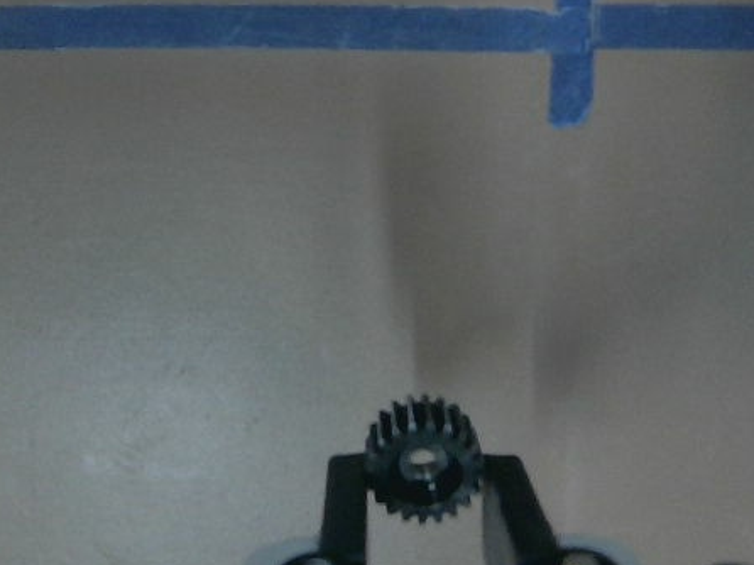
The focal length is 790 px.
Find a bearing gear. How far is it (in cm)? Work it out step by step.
Position in the image: (425, 459)
Edge pixels: (424, 396), (424, 520)
Span in the image = 520 - 396 = 124 px
Real span ≈ 2.4 cm
Depth = focal length * real span / span in the image = 790 * 2.4 / 124 = 15.3 cm
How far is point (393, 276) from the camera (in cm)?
18.9
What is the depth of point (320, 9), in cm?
18.1
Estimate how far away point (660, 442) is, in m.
0.192
